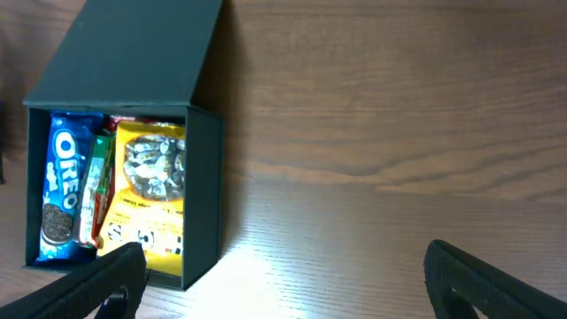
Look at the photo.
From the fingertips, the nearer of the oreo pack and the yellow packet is the yellow packet.
